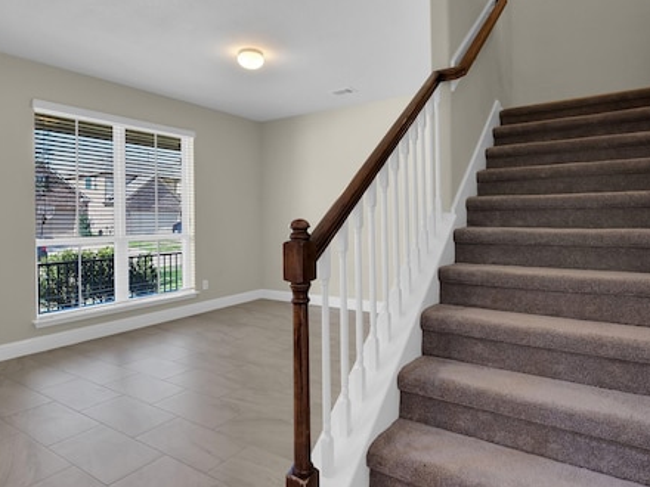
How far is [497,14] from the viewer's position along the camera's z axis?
3.00 meters

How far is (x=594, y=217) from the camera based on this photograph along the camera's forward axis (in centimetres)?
221

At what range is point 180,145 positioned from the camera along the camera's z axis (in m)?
5.28

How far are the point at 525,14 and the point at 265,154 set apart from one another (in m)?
3.64

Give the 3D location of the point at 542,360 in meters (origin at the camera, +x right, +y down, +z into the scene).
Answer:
(0.85, 0.45, 1.69)

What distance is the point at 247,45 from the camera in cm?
355

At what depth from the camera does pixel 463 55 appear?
104 inches

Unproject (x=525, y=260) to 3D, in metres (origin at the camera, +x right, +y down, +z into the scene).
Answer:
(1.02, 0.08, 2.19)

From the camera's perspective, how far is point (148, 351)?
3.97 m

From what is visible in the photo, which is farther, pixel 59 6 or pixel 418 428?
pixel 59 6

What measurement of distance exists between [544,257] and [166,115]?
4369 mm

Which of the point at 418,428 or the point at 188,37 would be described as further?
the point at 188,37

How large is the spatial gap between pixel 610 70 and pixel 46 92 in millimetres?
5244

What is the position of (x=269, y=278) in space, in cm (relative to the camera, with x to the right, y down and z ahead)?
(-77, 48, 624)

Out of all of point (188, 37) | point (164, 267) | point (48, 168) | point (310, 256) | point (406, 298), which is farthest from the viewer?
point (164, 267)

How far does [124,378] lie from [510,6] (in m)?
4.93

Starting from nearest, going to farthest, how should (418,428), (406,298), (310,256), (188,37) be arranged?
(310,256) → (418,428) → (406,298) → (188,37)

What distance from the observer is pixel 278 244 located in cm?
617

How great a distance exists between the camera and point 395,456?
1.51m

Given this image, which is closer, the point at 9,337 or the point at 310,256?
the point at 310,256

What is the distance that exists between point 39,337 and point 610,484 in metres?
4.38

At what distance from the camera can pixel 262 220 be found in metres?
6.31

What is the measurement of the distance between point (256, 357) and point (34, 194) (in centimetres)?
246
